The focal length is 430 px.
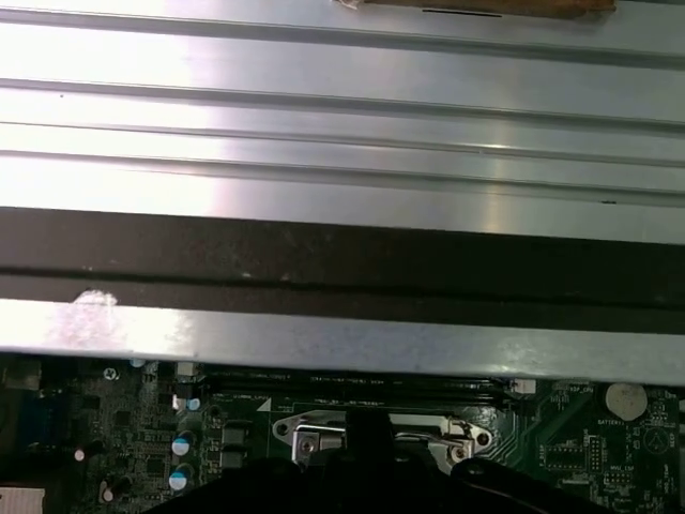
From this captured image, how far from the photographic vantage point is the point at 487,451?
199 millimetres

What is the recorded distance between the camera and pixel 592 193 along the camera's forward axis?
0.238 meters

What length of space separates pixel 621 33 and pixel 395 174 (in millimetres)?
152

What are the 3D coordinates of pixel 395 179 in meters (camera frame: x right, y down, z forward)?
(0.031, -0.046, 0.237)

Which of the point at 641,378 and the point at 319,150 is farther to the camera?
the point at 319,150

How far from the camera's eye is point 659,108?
9.28 inches

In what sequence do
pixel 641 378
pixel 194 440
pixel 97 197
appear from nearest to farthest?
pixel 641 378, pixel 194 440, pixel 97 197

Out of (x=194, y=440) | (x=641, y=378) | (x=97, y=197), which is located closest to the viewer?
(x=641, y=378)

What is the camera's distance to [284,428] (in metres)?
0.198

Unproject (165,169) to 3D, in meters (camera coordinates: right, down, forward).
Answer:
(-0.096, -0.050, 0.232)

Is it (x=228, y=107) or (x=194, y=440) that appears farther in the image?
(x=228, y=107)

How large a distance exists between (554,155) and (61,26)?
283 millimetres

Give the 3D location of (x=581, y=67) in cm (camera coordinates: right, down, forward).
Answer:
(13.6, -10.9, 23.6)

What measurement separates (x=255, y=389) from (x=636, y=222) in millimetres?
224

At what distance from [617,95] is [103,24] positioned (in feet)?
0.949

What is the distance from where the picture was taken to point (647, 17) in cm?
24.0

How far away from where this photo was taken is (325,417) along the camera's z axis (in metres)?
0.197

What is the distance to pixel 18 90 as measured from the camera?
230 millimetres

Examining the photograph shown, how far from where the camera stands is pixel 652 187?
0.776ft

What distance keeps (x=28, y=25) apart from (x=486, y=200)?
0.271m

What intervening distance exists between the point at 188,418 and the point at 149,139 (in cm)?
14.8

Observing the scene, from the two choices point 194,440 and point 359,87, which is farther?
point 359,87

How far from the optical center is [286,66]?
233 mm
